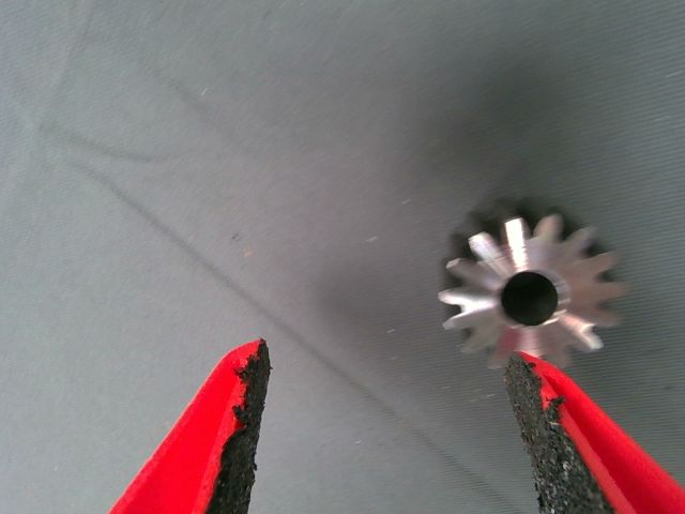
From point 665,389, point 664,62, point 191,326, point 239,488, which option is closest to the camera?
point 239,488

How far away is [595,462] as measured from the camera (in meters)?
0.065

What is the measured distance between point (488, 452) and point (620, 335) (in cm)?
5.9

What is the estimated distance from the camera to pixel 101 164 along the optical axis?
0.138 m

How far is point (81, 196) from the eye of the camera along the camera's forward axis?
14.3 cm

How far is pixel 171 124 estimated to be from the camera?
0.129m

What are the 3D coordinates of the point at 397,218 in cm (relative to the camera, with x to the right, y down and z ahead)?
(1.4, -1.3, 12.6)

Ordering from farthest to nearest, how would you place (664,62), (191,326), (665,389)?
(191,326), (665,389), (664,62)

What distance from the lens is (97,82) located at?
0.129 meters

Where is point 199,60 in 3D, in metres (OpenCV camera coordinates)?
(-0.044, -0.059, 0.121)

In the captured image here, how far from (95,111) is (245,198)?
5.6cm

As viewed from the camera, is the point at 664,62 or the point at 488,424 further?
the point at 488,424

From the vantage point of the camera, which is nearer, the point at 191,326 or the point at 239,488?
the point at 239,488

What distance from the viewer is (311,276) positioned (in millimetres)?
137

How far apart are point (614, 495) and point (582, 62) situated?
0.319ft

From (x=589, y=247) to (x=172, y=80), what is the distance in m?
0.132

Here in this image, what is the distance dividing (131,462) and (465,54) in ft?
0.670

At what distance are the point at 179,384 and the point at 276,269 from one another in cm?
6.7

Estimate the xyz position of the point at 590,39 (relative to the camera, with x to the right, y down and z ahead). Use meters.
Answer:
(0.060, -0.055, 0.102)

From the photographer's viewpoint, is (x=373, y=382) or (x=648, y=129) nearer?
(x=648, y=129)

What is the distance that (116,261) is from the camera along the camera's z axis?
149 mm

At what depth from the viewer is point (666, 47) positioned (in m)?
0.100

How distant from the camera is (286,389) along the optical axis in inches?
6.05
